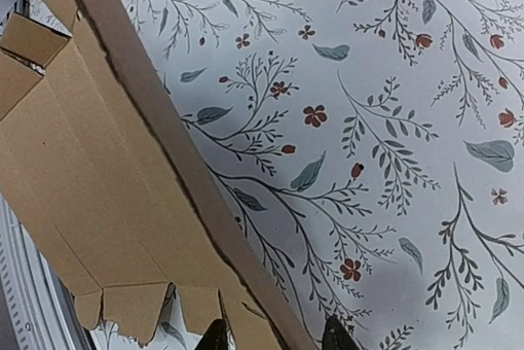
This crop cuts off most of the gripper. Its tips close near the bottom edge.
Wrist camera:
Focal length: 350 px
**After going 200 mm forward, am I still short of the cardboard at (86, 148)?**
no

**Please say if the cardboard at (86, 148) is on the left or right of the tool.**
Looks like left.

